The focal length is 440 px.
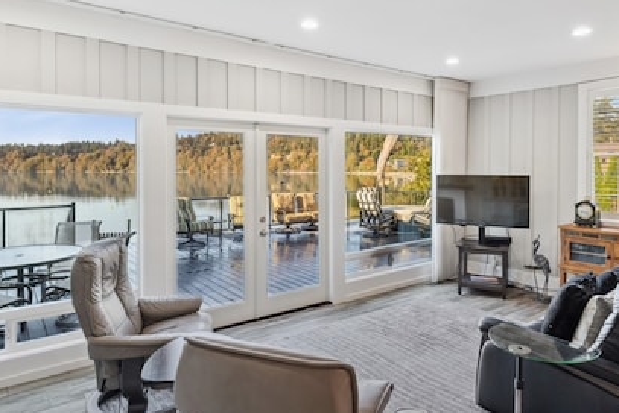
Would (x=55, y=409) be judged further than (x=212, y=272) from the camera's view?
No

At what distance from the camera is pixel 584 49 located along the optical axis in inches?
164

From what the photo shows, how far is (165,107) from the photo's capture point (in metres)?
3.79

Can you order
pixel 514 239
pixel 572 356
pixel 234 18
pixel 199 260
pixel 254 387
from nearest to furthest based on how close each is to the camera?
pixel 254 387 → pixel 572 356 → pixel 234 18 → pixel 199 260 → pixel 514 239

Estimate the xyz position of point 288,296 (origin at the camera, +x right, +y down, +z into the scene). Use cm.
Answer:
(-21, 95, 480)

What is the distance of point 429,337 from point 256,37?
3212 mm

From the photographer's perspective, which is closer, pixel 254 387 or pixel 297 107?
pixel 254 387

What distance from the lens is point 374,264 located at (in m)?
5.54

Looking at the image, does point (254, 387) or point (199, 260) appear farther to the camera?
point (199, 260)

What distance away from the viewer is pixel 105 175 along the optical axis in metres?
3.79

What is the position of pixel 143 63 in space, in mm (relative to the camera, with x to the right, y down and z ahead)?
(-1380, -1218, 3683)

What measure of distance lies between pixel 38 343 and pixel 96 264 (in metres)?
1.28

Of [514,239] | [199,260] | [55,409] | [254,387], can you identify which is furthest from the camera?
[514,239]

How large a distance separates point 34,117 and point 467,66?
4401 millimetres

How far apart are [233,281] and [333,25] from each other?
104 inches

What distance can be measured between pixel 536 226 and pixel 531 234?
12 centimetres

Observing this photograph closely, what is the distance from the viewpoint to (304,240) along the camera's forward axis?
194 inches

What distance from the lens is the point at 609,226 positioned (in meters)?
4.63

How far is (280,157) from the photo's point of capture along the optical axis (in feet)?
15.2

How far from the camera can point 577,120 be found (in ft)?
16.0

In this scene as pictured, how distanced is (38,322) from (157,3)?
2697 millimetres

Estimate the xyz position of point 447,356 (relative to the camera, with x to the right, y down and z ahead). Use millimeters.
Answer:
(1154, 1224, 3631)

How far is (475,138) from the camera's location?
5.97 metres
